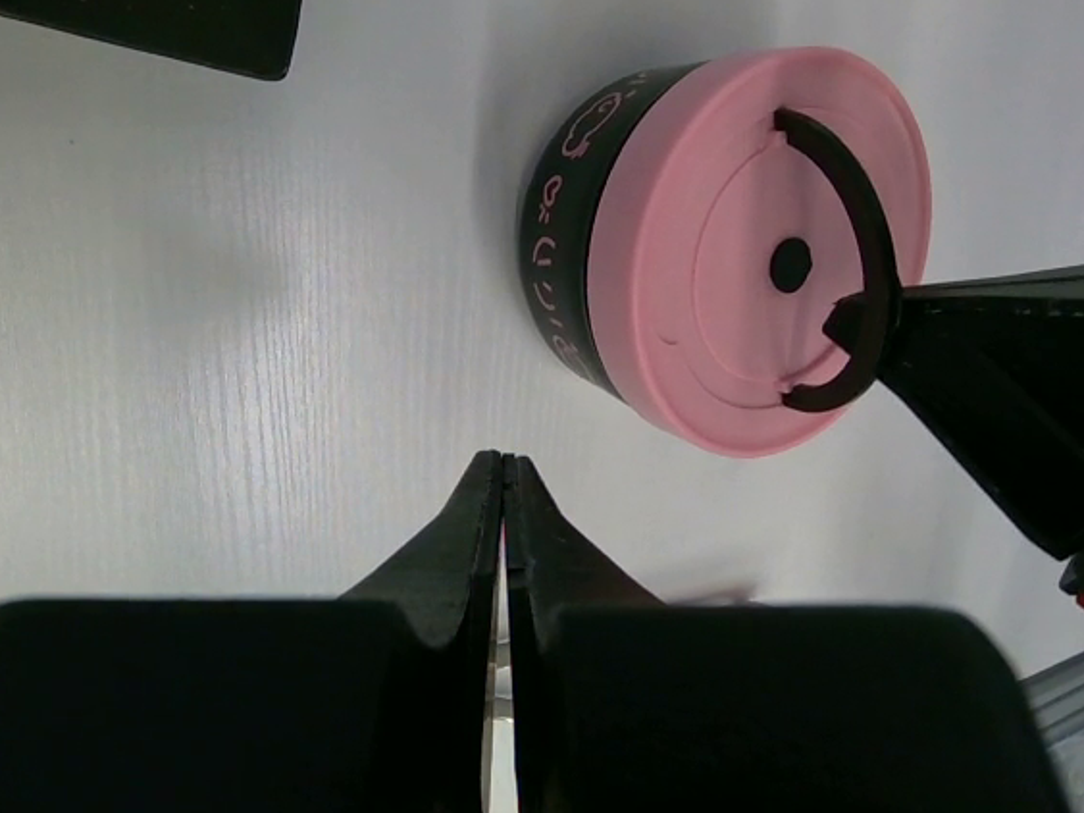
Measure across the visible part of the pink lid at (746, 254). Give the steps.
Real size ~ 11.9 cm
Edges: (648, 419), (863, 61)
Size in the image = sqrt((863 - 648)**2 + (419 - 61)**2) = 418 px
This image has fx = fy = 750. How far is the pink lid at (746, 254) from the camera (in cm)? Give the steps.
Depth = focal length * real size / size in the image = 750 * 11.9 / 418 = 21.4 cm
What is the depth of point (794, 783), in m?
0.03
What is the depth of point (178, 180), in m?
0.21
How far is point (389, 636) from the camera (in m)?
0.04
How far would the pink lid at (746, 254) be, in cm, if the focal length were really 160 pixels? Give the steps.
Depth = focal length * real size / size in the image = 160 * 11.9 / 418 = 4.6 cm
